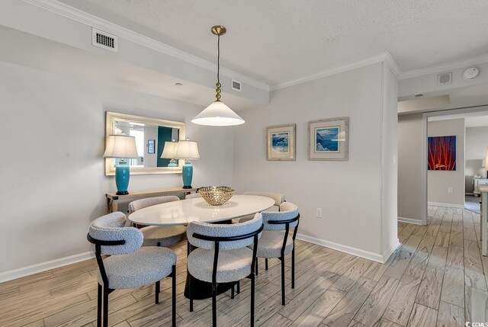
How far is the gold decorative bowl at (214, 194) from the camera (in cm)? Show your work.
Edges: (198, 191), (234, 190)
True span ≈ 34.6 cm
Span in pixels = sqrt((234 - 198)^2 + (191 - 190)^2) = 36 px
Focal length ≈ 230 px
Distance = focal length * true span / span in pixels = 230 * 34.6 / 36 = 221.1 cm
